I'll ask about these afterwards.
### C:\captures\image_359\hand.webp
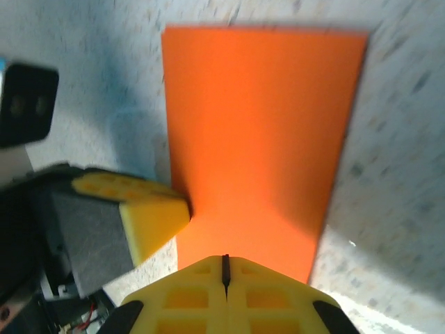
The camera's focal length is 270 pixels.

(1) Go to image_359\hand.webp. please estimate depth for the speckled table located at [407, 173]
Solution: 7.3 centimetres
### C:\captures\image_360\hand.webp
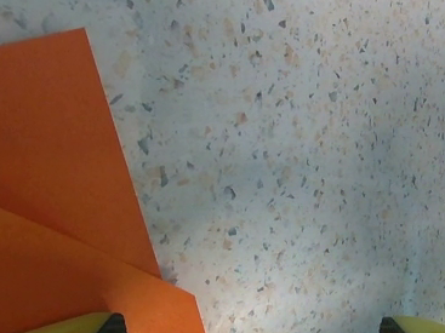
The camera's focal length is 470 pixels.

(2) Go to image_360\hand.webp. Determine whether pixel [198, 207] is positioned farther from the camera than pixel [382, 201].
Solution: No
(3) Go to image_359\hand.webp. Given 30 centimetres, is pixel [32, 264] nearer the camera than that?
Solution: Yes
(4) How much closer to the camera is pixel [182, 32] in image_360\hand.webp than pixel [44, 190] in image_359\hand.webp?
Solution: 2.4 centimetres
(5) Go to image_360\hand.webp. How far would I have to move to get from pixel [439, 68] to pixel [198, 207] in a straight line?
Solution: 15.0 centimetres
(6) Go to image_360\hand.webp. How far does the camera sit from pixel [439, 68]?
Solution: 20.8 centimetres
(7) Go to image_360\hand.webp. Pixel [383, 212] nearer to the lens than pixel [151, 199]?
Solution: No
